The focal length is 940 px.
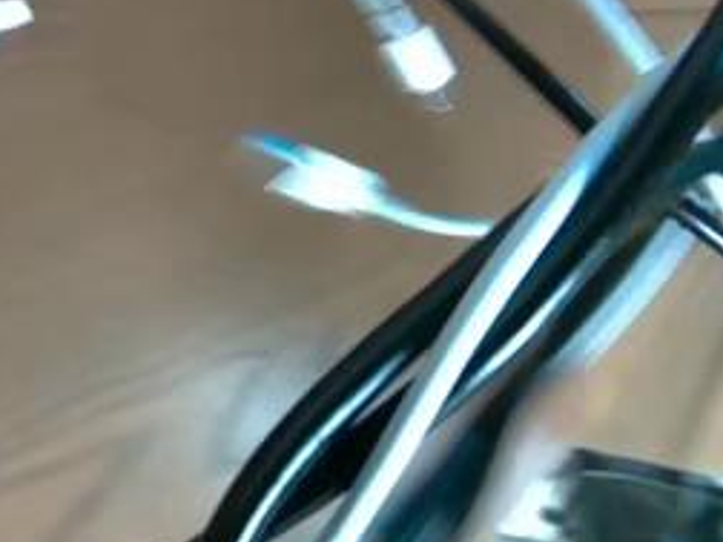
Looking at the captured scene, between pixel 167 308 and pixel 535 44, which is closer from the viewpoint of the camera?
pixel 167 308

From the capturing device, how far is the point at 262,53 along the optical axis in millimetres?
405

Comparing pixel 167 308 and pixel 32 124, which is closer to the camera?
pixel 32 124

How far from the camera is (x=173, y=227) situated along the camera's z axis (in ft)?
1.197

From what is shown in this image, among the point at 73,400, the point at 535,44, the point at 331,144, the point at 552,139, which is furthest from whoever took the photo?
the point at 552,139

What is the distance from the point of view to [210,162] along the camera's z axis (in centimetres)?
38.1

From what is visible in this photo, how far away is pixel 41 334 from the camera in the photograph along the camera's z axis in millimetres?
307

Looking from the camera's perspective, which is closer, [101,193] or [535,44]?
[101,193]

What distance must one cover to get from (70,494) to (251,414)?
0.386 feet

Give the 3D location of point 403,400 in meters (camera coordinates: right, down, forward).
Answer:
(0.004, 0.015, 0.112)

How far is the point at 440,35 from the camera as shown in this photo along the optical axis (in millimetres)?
559

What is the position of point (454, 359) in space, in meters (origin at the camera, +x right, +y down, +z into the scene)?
(0.010, 0.011, 0.113)

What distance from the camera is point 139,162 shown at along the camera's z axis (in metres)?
0.343

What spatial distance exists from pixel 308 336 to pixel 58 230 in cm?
18.3

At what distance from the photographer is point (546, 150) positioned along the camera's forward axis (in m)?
0.753

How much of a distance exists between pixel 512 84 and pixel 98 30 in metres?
0.406

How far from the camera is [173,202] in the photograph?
14.29 inches

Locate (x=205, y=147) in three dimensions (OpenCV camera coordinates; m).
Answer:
(-0.064, -0.050, 0.376)

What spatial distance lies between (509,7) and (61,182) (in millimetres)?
417

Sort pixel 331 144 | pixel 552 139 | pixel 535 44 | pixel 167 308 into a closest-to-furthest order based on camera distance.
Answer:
1. pixel 167 308
2. pixel 331 144
3. pixel 535 44
4. pixel 552 139

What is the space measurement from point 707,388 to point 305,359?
1.785 feet

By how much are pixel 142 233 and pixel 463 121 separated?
0.305m

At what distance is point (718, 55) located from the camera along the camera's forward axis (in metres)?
0.128
